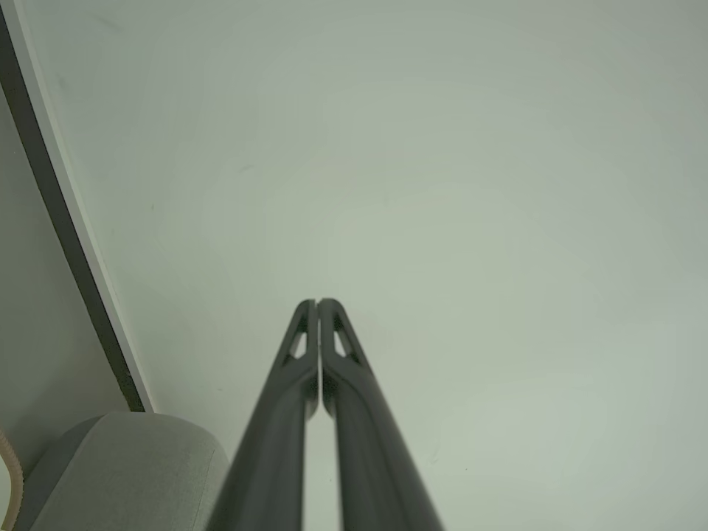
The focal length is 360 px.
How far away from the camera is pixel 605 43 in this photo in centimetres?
55.3

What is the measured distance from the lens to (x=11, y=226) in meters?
0.520

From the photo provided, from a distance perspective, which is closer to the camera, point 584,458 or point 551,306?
point 551,306

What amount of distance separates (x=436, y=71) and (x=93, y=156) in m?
0.571

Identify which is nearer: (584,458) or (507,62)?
(507,62)

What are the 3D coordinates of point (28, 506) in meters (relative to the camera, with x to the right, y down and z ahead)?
(-0.482, 0.360, 0.448)

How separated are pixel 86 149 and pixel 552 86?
749 millimetres

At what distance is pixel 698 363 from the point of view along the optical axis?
2.951ft

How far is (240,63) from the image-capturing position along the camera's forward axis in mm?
523

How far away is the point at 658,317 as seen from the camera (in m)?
0.819

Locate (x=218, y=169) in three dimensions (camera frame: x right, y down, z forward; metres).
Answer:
(-0.230, -0.165, 0.597)

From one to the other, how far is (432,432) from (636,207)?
0.696 metres

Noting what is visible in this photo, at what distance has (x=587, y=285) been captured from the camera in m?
0.769

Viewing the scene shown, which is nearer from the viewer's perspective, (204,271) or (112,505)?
(112,505)

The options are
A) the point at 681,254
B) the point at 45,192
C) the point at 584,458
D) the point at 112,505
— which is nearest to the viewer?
the point at 112,505

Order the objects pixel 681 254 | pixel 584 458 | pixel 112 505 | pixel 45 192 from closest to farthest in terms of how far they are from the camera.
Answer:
pixel 112 505 < pixel 45 192 < pixel 681 254 < pixel 584 458

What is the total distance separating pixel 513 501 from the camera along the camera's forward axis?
1194 mm

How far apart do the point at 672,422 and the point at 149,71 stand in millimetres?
1456

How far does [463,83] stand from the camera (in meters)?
0.566

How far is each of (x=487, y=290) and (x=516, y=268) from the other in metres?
0.069

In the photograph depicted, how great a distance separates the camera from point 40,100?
0.508 m

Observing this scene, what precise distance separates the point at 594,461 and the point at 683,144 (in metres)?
0.909

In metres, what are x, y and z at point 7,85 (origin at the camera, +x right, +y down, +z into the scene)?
(-0.539, -0.284, 0.494)
